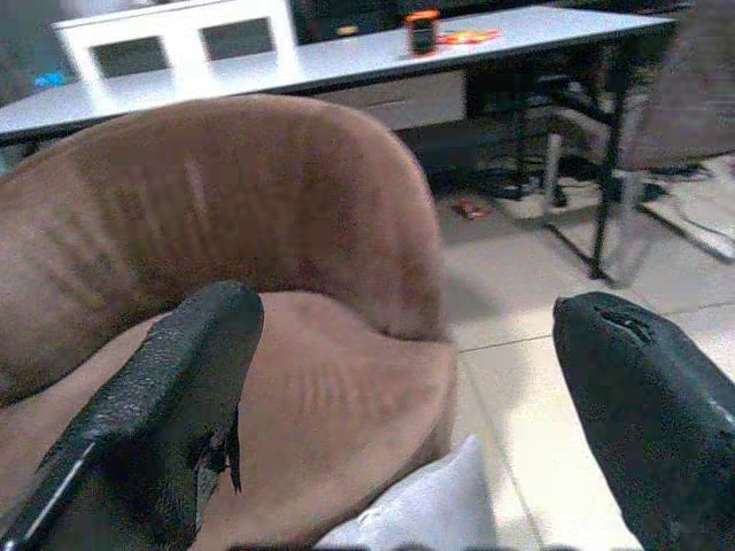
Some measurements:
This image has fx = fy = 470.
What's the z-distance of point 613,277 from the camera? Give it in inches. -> Approximately 54.2 in.
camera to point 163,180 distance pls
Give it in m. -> That's 0.843 m.
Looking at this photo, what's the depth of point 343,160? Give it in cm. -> Roughly 76.4 cm from the viewpoint.
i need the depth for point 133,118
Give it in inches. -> Somewhere near 34.1 in.
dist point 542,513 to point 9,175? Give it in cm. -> It comes to 111.5 cm.
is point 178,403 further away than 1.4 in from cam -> Yes
